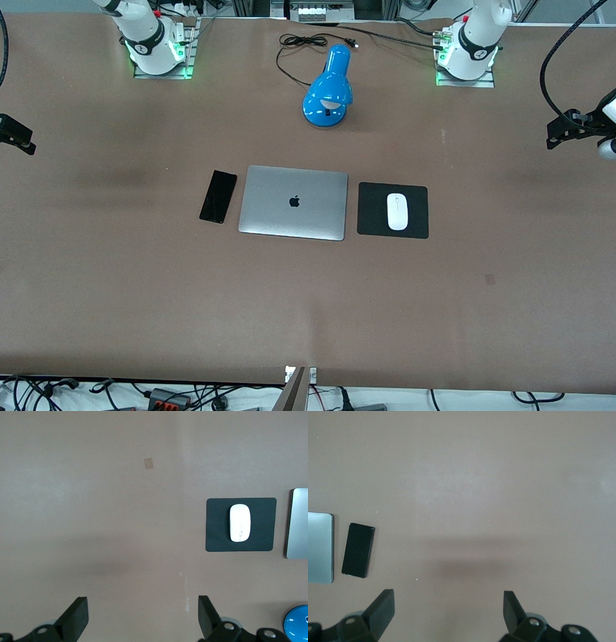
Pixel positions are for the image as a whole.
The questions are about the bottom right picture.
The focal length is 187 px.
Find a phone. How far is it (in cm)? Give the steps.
Location: (358, 550)
Opposite edges: (353, 575), (362, 524)
Span in pixels = √((362 - 353)² + (575 - 524)²) = 52 px
Actual span ≈ 15.8 cm
Depth = focal length · actual span / span in pixels = 187 · 15.8 / 52 = 56.8 cm
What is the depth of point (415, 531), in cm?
55.1
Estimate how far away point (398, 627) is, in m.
0.584
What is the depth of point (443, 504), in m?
0.543
